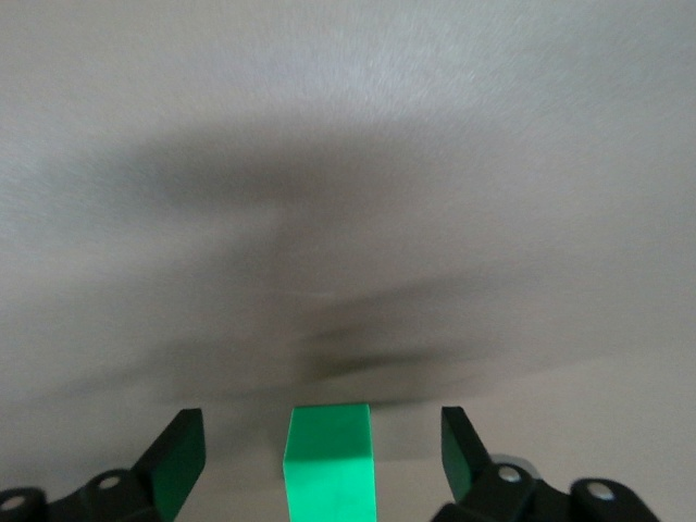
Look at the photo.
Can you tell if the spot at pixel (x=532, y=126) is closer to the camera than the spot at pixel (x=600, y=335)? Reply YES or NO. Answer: YES
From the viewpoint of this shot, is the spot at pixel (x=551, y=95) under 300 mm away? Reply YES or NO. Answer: YES
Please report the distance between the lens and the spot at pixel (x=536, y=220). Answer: 167 mm
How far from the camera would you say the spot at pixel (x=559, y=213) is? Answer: 166 mm
